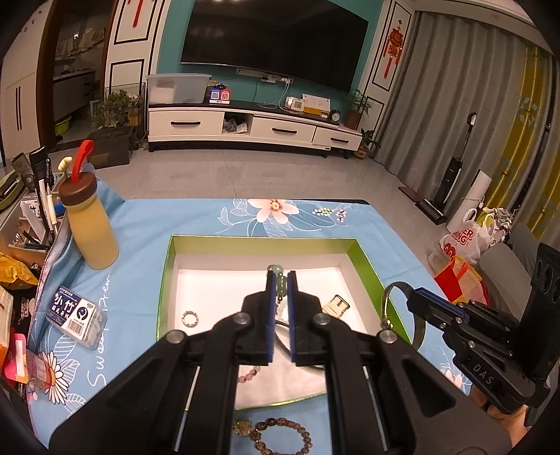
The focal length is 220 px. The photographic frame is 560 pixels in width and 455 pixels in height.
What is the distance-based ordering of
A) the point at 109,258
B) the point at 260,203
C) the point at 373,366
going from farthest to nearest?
the point at 260,203 → the point at 109,258 → the point at 373,366

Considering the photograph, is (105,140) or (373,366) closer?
(373,366)

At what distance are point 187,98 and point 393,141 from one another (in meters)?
2.331

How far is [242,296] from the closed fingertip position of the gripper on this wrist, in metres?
0.181

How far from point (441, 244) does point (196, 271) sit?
1.331m

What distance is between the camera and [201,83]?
4.162 ft

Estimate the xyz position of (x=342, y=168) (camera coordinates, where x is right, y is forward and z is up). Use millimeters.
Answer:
(625, 2039, 527)

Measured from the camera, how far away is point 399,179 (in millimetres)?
2309

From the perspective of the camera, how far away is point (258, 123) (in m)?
1.650

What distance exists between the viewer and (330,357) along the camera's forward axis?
60 mm

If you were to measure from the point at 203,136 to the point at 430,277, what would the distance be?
1.695 meters

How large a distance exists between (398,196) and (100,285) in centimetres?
224.6

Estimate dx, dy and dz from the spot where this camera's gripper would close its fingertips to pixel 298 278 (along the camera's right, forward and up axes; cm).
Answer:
(2.9, 20.6, -5.5)

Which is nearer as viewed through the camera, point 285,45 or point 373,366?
point 373,366

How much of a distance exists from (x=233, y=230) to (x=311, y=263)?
15.5 cm

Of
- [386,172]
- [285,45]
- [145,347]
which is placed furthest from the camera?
[386,172]

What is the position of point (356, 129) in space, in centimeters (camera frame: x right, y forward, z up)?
(91.0, 228.7, 109.8)

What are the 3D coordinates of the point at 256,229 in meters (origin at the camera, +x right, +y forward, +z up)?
(-0.046, 0.410, -0.014)

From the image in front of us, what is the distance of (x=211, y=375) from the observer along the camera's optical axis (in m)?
0.050

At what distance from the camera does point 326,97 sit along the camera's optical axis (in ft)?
6.403

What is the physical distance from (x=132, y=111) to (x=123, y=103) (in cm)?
11.7

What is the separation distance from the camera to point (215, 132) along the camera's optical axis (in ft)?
5.129

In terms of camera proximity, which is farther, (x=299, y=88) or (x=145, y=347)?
(x=299, y=88)

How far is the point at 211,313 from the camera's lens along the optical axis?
255 mm

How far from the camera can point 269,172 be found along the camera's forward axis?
1.618 meters

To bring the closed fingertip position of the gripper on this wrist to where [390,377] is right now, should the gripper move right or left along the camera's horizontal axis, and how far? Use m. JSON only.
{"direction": "right", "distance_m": 0.034}

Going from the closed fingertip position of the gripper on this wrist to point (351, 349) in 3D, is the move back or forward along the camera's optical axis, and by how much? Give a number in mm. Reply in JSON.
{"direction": "back", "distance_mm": 70}
